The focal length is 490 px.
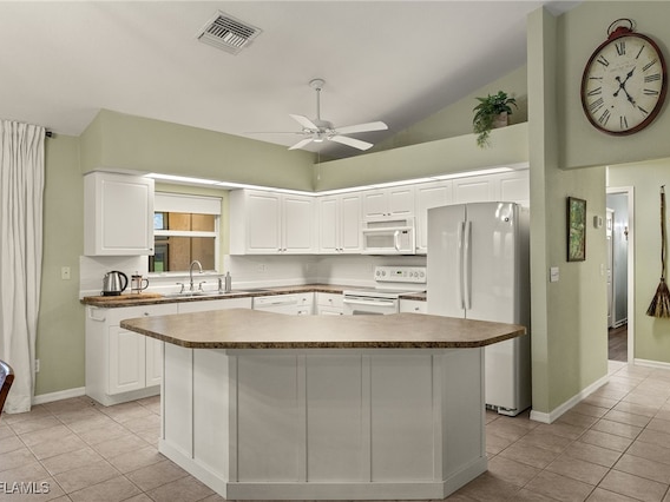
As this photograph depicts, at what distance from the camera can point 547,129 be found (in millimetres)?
3772

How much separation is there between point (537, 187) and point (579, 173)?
28.5 inches

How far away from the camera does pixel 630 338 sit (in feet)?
18.1

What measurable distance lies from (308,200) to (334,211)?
39 cm

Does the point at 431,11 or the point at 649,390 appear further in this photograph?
the point at 649,390

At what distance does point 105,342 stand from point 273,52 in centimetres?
282

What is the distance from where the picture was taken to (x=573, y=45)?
3818 mm

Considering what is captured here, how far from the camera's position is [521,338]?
3.92 metres

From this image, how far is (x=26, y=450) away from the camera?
332cm

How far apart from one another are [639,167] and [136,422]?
18.7ft

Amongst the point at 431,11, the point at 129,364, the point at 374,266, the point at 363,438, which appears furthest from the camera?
the point at 374,266

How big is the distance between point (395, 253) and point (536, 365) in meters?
2.07

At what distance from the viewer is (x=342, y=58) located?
4.13m

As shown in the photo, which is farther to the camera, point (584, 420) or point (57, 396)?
point (57, 396)

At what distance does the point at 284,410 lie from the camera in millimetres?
2587

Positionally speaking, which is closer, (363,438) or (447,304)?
(363,438)

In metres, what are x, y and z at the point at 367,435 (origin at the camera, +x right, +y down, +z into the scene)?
(0.17, 0.98, 2.58)

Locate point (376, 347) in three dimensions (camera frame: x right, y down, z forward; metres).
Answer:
(0.20, 0.46, 2.32)

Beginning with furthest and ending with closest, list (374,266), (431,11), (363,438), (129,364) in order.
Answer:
1. (374,266)
2. (129,364)
3. (431,11)
4. (363,438)

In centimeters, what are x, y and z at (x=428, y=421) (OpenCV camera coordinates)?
(50, 90, 256)

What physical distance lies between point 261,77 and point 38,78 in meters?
1.71

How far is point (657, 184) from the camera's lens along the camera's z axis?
5.30 meters

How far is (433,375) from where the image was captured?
2542 mm
